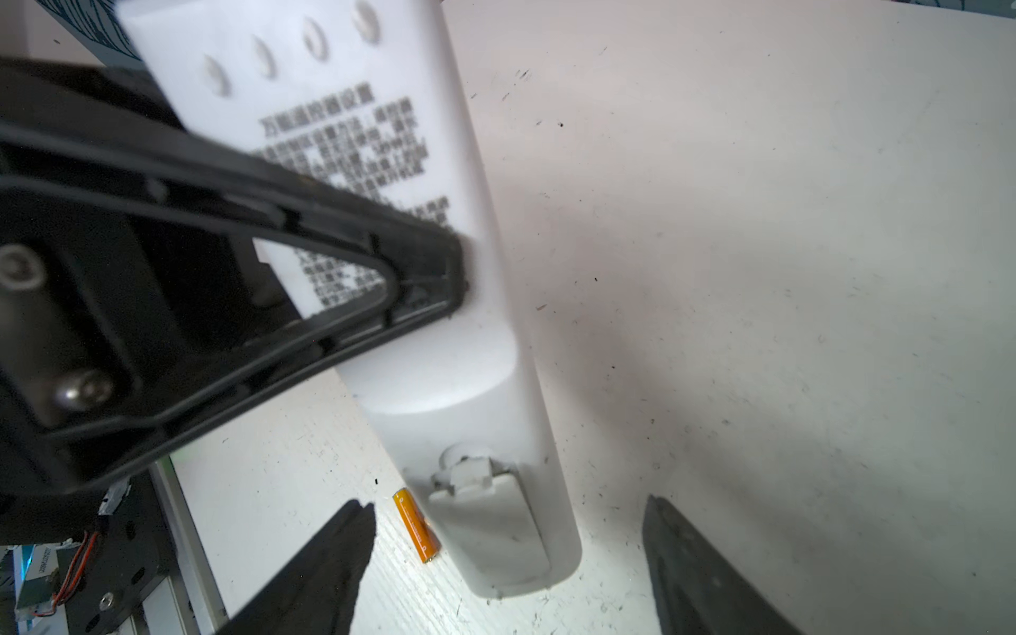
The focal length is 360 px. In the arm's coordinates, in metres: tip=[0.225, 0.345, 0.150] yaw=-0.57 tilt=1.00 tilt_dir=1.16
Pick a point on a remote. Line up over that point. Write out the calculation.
Remote: pixel (472, 385)
Spot straight below the gripper: (512, 516)
Offset right in the picture ≈ -0.002 m
Offset up in the picture ≈ 0.026 m
Picture right, in the arm's axes = (cos(yaw), sin(yaw)) = (cos(-0.57), sin(-0.57)) = (0.842, -0.540)
Picture up, in the arm's axes = (-sin(yaw), cos(yaw)) = (0.540, 0.842)
Move = offset right × picture right + offset up × picture up = -0.002 × (0.842, -0.540) + 0.026 × (0.540, 0.842) = (0.012, 0.023) m
New position = tip + move = (0.225, 0.345) + (0.012, 0.023) = (0.237, 0.368) m
Distance to move = √(0.012² + 0.023²) = 0.026 m
Lined up before the move (within 0.02 m)? 0.026 ≥ 0.02, so no
